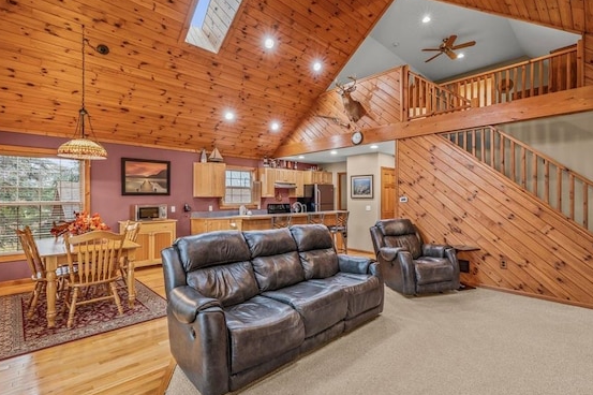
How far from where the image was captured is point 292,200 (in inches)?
350

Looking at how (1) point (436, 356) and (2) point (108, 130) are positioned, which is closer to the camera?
(1) point (436, 356)

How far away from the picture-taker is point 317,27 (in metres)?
5.39

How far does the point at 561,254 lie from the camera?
12.4ft

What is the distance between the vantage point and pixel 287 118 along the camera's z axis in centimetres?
735

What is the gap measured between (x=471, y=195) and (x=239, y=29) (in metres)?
4.50

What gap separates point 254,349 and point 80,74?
4.84 metres

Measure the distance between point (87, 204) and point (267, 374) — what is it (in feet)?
16.9

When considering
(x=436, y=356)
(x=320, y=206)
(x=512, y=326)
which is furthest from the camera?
(x=320, y=206)

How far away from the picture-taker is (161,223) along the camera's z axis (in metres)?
6.24

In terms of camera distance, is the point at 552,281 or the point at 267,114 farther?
the point at 267,114

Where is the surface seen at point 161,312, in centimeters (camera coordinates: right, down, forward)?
(-163, 140, 379)

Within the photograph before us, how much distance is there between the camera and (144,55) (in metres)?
4.74

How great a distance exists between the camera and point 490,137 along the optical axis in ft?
16.0

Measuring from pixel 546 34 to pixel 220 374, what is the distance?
7107 millimetres

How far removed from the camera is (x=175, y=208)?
22.5 ft

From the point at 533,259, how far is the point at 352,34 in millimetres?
4901

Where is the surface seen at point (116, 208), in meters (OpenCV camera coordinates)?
(-3.49, 0.22, 6.15)

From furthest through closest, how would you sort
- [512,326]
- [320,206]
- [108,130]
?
1. [320,206]
2. [108,130]
3. [512,326]

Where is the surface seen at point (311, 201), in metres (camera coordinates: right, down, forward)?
(0.44, 0.10, 8.49)

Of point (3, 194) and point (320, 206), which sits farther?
point (320, 206)

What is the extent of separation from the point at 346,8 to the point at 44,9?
429cm

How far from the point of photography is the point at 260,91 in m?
6.22
